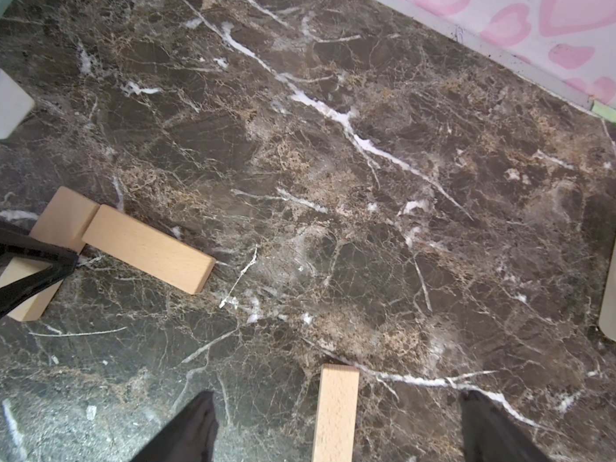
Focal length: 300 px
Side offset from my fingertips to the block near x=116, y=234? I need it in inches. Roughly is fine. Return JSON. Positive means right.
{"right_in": -7}
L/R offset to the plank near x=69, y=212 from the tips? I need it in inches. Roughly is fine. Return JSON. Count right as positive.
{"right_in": -8}
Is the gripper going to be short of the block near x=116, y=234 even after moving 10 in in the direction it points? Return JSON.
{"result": false}
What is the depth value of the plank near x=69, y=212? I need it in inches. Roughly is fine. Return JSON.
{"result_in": 9}
